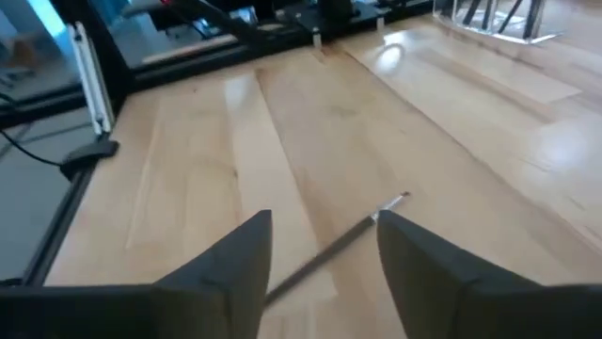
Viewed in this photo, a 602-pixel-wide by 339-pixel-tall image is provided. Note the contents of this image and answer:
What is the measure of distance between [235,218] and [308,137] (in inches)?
4.31

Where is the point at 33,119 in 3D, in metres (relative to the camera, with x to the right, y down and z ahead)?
(-0.401, -0.079, 0.457)

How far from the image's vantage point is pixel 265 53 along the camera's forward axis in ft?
1.587

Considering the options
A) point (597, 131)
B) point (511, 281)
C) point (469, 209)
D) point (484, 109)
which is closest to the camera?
point (511, 281)

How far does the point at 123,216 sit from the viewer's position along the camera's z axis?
257mm

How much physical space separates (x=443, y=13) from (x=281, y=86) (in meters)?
0.292

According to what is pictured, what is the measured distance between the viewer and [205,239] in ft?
0.723

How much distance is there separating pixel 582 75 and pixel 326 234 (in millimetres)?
302

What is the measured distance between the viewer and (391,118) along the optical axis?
29.5 cm

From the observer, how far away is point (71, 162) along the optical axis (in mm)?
330

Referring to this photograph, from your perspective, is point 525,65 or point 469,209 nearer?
point 469,209

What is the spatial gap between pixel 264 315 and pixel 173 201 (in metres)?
0.137

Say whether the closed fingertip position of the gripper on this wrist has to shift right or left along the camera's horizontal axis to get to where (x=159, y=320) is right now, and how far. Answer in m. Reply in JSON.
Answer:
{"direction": "left", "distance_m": 0.027}

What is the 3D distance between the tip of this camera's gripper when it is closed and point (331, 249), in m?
0.092

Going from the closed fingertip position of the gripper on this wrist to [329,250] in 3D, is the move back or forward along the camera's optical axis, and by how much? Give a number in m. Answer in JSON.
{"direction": "forward", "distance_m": 0.085}

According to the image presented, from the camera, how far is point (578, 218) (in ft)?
0.593

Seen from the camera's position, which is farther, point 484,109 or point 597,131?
point 484,109

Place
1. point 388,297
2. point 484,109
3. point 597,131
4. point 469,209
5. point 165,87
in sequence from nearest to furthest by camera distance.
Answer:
point 388,297 → point 469,209 → point 597,131 → point 484,109 → point 165,87

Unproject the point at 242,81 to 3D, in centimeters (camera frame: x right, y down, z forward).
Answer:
(-7.9, -12.6, 42.9)

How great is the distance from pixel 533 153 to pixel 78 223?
373 mm

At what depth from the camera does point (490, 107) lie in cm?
27.9

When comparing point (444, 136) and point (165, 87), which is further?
point (165, 87)

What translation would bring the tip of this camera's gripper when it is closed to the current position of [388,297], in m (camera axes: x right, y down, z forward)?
(0.039, 0.050, 0.057)

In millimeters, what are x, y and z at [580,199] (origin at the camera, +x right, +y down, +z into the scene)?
(178, 18, 190)

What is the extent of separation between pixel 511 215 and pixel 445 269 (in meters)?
0.161

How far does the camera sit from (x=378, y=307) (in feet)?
0.534

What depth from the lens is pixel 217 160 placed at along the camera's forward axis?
0.293m
